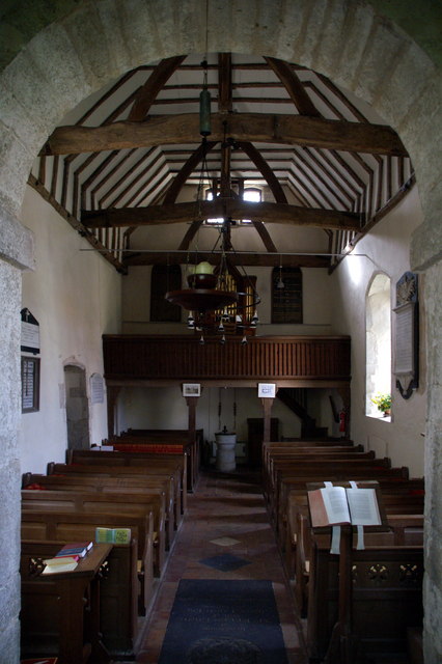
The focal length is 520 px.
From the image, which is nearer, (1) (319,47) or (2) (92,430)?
(1) (319,47)

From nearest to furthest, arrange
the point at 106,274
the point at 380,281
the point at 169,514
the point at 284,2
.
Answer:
the point at 284,2 < the point at 169,514 < the point at 380,281 < the point at 106,274

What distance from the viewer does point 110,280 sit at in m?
13.2

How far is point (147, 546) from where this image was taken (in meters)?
4.87

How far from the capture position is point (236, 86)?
31.0 feet

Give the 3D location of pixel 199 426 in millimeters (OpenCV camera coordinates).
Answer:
(-612, 2732, 15047)

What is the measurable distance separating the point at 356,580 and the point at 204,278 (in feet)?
9.72

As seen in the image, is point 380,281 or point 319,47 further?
point 380,281

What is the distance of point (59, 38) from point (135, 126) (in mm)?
5121

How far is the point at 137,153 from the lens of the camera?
1119 cm

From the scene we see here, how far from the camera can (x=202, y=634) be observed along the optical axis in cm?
454

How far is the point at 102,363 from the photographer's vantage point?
39.2ft

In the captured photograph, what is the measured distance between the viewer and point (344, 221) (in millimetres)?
10391

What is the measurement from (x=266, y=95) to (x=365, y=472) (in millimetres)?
7000

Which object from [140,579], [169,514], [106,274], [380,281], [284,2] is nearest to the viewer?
[284,2]

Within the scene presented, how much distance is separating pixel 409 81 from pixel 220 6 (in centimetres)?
103

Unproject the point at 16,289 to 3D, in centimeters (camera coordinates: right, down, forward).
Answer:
(-107, -22, 273)

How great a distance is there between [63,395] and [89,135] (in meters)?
4.40

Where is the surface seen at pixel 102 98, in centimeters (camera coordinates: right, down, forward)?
(-193, -380, 848)

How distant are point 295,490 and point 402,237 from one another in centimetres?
423

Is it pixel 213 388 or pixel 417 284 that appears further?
pixel 213 388

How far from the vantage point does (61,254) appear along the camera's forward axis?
934cm

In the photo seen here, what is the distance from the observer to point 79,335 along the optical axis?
33.6 ft
